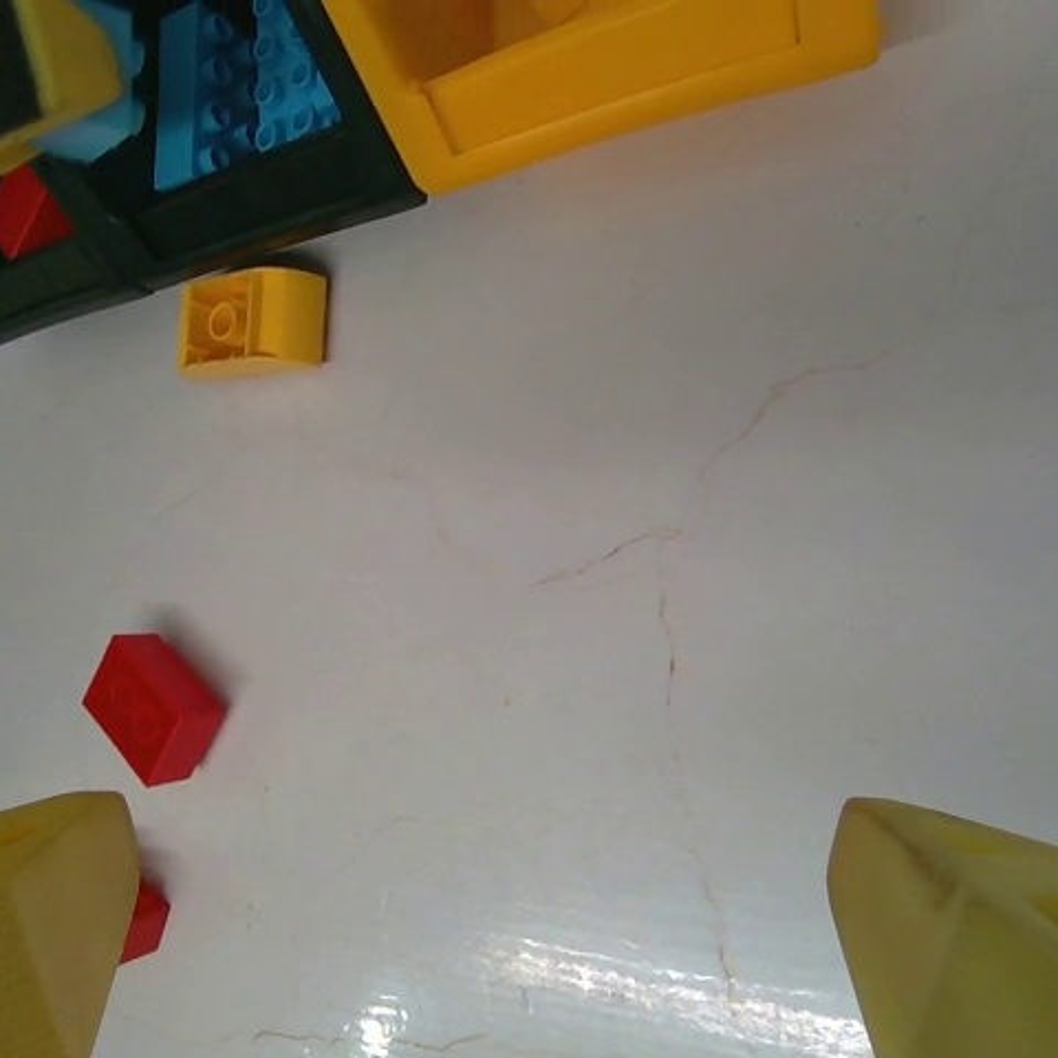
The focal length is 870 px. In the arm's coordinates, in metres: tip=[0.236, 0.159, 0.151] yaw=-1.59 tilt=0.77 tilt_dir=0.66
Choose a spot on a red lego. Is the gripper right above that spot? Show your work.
Red lego: at (29, 208)
Spot straight below the gripper: (777, 717)
Offset right in the picture ≈ -0.274 m
Offset up in the picture ≈ 0.187 m
Picture right, in the arm's axes = (cos(yaw), sin(yaw)) = (cos(-1.59), sin(-1.59)) = (-0.019, -1.000)
Picture up, in the arm's axes = (-sin(yaw), cos(yaw)) = (1.000, -0.019)
Move = offset right × picture right + offset up × picture up = -0.274 × (-0.019, -1.000) + 0.187 × (1.000, -0.019) = (0.192, 0.270) m
New position = tip + move = (0.236, 0.159) + (0.192, 0.270) = (0.428, 0.429) m
Distance to move = √(0.192² + 0.270²) = 0.331 m
Lined up (within 0.02 m)? 0.331 ≥ 0.02, so no
